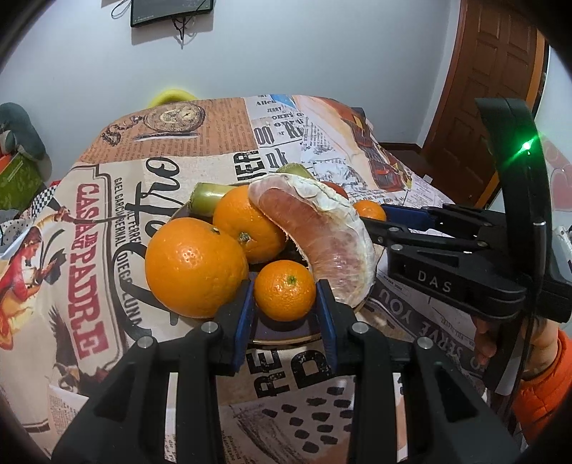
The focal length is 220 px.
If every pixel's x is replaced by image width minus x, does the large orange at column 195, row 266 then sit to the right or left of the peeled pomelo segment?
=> right
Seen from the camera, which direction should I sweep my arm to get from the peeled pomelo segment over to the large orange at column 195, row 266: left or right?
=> left
